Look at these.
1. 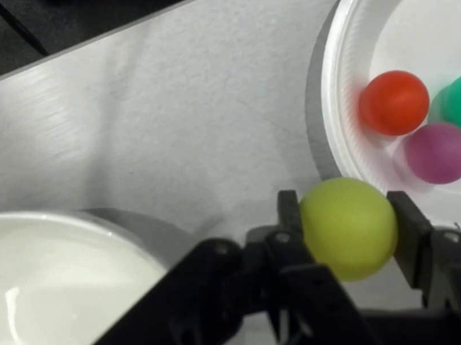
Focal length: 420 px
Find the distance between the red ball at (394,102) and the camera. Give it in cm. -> 23.1
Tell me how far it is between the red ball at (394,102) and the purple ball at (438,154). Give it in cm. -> 4.0
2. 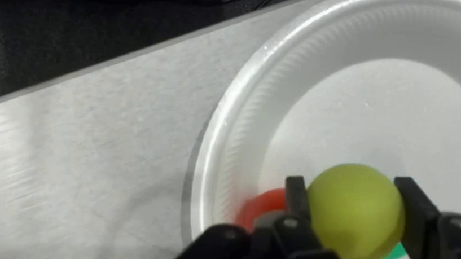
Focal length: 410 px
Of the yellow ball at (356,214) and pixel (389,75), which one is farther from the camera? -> pixel (389,75)
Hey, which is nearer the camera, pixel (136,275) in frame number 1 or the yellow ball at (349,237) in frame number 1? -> yellow ball at (349,237) in frame number 1
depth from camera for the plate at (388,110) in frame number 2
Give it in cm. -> 22.9
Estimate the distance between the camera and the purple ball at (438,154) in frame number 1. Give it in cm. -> 23.4
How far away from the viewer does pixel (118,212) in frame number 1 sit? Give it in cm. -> 27.6
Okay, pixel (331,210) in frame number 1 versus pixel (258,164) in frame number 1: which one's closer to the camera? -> pixel (331,210) in frame number 1
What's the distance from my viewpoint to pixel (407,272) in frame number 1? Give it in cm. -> 14.0
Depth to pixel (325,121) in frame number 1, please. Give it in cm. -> 24.8
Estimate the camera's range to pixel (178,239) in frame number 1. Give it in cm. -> 28.1
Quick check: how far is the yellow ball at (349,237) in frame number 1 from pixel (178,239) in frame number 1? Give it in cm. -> 15.7
